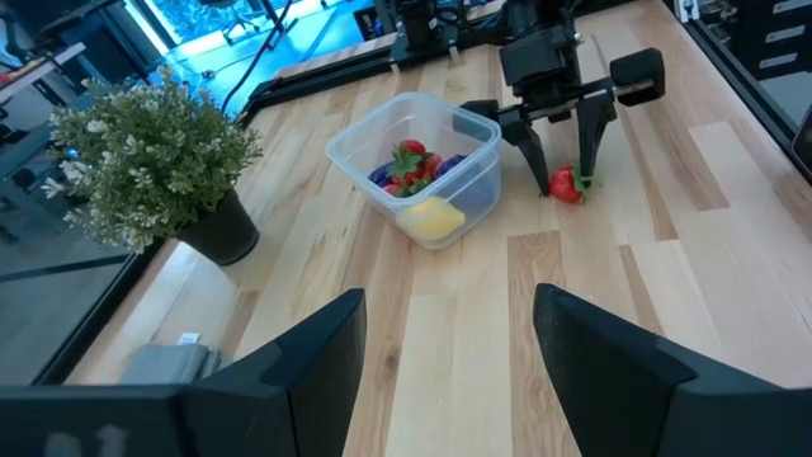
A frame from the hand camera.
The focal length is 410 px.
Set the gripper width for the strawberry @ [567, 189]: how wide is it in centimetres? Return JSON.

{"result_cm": 2.9}

